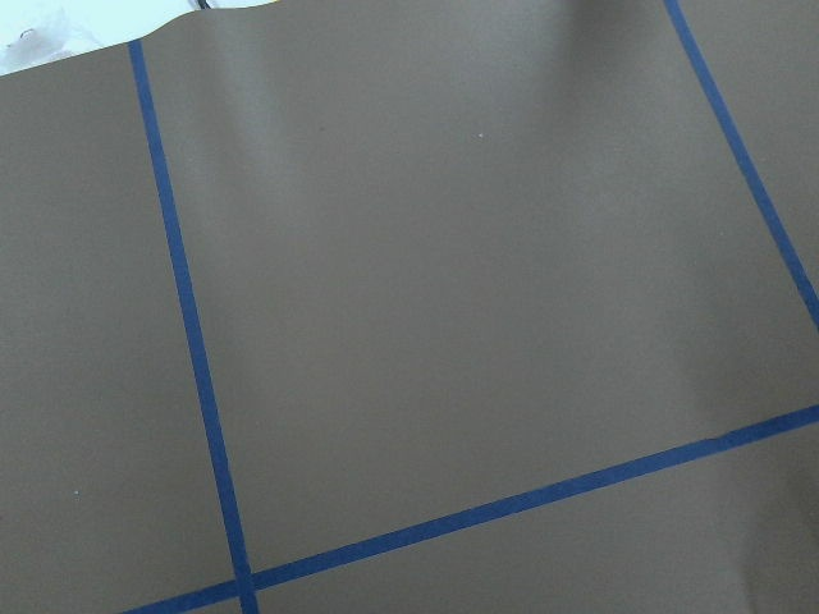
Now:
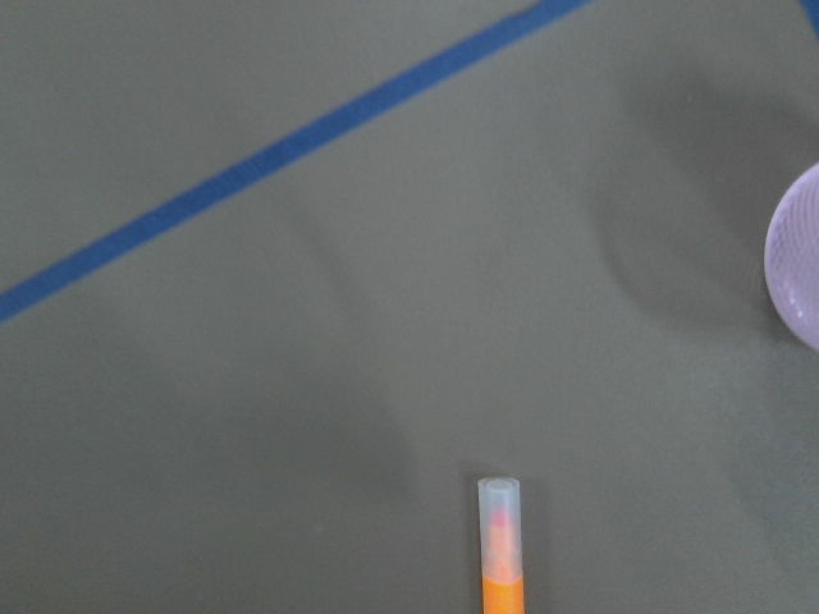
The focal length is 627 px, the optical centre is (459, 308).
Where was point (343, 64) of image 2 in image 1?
[601, 426]
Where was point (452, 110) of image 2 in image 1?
[667, 471]
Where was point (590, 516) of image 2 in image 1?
out of view
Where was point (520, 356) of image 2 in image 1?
out of view
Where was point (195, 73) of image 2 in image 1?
[506, 410]
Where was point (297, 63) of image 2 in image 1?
[572, 419]
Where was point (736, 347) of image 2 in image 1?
out of view
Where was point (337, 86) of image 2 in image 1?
[595, 439]
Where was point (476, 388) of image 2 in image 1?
out of view
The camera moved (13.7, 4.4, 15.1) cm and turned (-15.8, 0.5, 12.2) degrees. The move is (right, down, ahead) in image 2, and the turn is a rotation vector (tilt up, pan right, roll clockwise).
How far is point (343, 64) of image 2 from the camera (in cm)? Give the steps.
Same point in image 1: (601, 426)
Lens distortion: small
With the camera's turn undone = (601, 426) rotated by (15.8, -0.5, -12.2) degrees = (597, 221)
Disparity in x = 597 - 343 = 254 px
Pixels from centre = 597 - 459 = 138 px
Depth = (focal length * move right - pixels from centre * move ahead) / disparity = (627 * 13.7 - 138 * 15.1) / 254 = (8589.9 - 2083.8) / 254 = 6506.1 / 254 = 25.6 cm
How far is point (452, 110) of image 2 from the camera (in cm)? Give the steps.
Same point in image 1: (667, 471)
Lens distortion: small
With the camera's turn undone = (667, 471) rotated by (15.8, -0.5, -12.2) degrees = (667, 250)
Disparity in x = 667 - 452 = 215 px
Pixels from centre = 667 - 459 = 208 px
Depth = (focal length * move right - pixels from centre * move ahead) / disparity = (627 * 13.7 - 208 * 15.1) / 215 = (8589.9 - 3140.8) / 215 = 5449.1 / 215 = 25.3 cm
